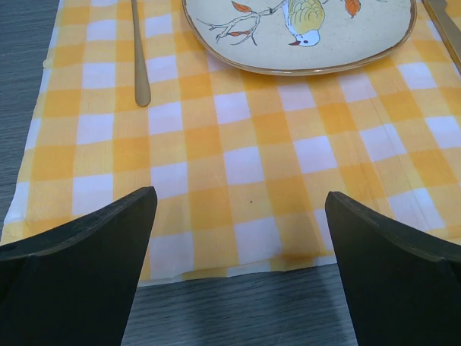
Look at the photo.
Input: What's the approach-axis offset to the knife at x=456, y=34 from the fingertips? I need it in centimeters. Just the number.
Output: 17.3
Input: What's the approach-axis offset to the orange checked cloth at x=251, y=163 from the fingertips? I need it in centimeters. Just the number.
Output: 4.8
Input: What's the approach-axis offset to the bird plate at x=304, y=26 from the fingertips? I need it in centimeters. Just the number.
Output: 17.5
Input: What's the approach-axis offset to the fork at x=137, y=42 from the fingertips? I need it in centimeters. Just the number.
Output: 16.5
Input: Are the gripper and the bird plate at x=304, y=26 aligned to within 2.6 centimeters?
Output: no
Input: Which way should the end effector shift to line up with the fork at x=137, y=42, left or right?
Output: left
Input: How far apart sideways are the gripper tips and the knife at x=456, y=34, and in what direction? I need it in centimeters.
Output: right by 18.9
